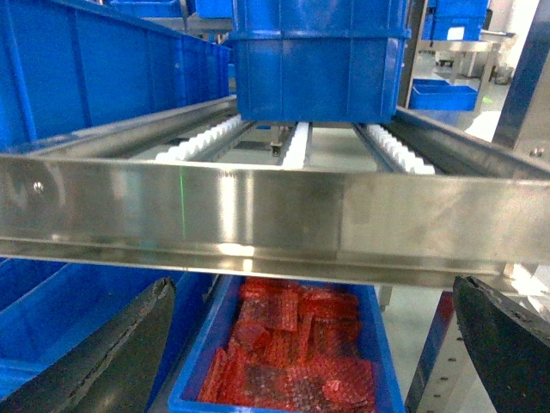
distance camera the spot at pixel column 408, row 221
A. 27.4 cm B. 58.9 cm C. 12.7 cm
A. 27.4 cm

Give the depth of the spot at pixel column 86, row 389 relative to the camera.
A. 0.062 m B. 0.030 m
A. 0.062 m

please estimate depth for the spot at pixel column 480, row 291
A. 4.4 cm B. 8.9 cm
B. 8.9 cm

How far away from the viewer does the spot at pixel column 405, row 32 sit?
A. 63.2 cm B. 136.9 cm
A. 63.2 cm

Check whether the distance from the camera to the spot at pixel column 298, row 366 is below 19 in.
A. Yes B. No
B. No

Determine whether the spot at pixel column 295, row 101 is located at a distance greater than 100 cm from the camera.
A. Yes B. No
B. No

